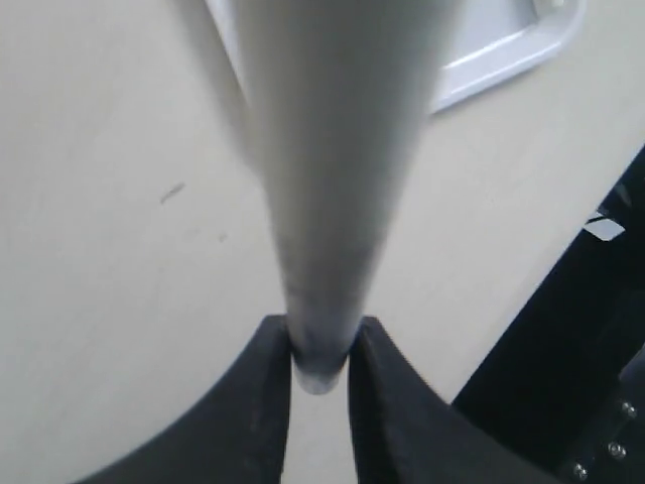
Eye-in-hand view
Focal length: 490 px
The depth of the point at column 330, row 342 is 113 mm.
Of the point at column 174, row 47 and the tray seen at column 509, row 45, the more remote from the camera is the tray seen at column 509, row 45.
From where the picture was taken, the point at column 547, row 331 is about 337 mm away.
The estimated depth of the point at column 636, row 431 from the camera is 327 mm.
